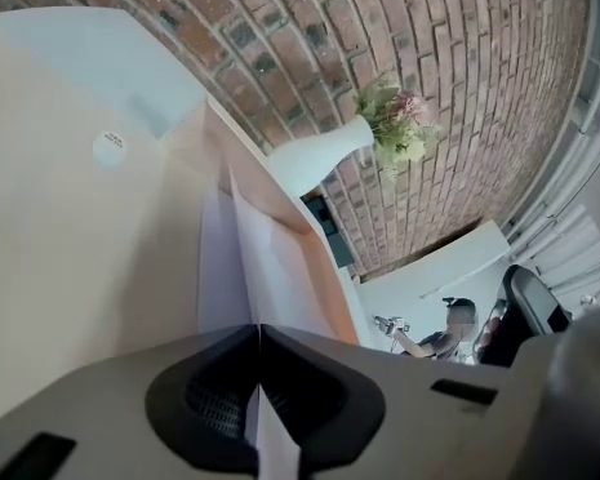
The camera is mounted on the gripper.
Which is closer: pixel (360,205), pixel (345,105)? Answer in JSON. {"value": "pixel (345,105)"}
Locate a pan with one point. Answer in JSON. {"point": null}
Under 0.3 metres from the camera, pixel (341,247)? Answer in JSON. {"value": false}
